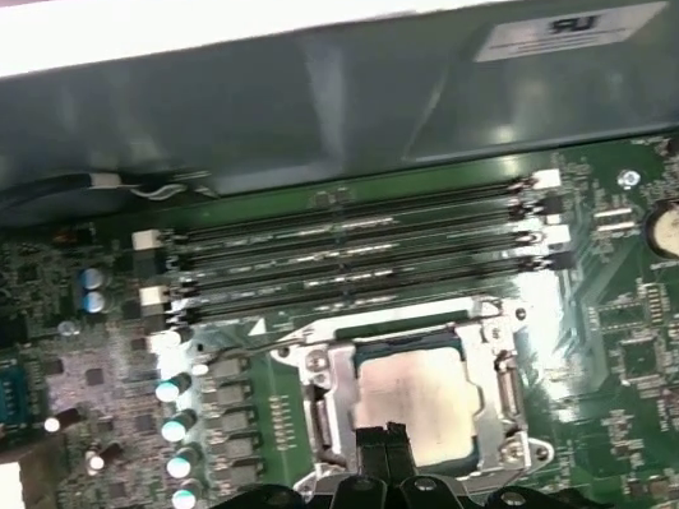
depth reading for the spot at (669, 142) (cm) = 19.9
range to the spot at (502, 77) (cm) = 11.0
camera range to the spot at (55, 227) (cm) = 19.8
